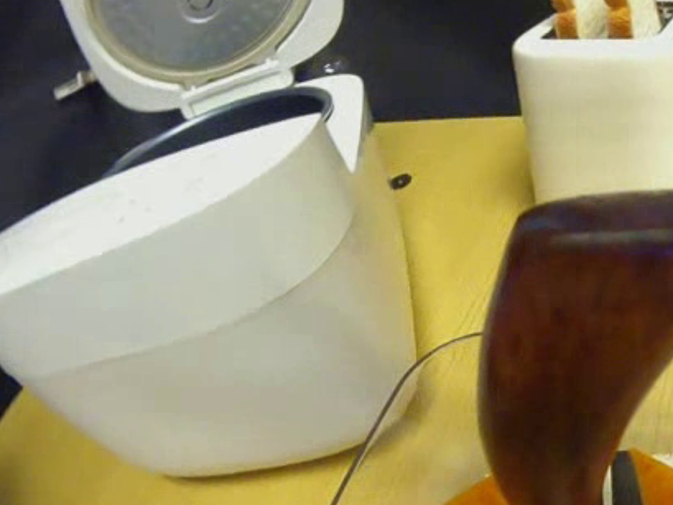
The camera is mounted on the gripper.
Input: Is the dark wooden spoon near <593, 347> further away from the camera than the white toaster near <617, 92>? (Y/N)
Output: N.
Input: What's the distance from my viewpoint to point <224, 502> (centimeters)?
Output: 30.0 centimeters.
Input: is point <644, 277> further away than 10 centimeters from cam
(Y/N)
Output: N.
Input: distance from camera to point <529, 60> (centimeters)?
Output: 30.7 centimeters.
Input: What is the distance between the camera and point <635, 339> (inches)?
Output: 2.2 inches.
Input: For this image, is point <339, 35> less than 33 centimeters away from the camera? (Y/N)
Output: N.
